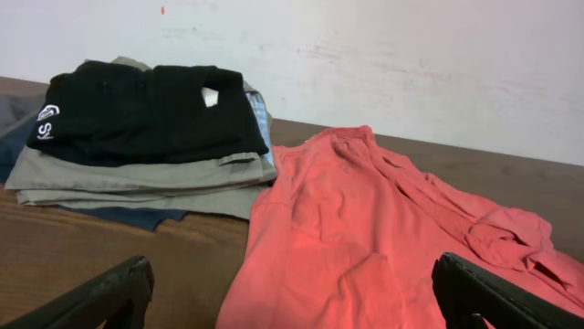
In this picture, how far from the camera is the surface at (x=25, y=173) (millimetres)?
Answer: The depth is 296 mm.
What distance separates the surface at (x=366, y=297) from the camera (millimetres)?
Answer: It's 276 mm away.
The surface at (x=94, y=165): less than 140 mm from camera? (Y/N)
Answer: N
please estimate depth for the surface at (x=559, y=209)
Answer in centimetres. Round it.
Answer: Estimated at 50 cm.
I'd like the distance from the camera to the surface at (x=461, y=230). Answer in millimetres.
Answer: It's 388 mm away.
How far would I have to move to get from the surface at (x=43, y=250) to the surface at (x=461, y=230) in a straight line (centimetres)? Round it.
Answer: Around 46 cm.
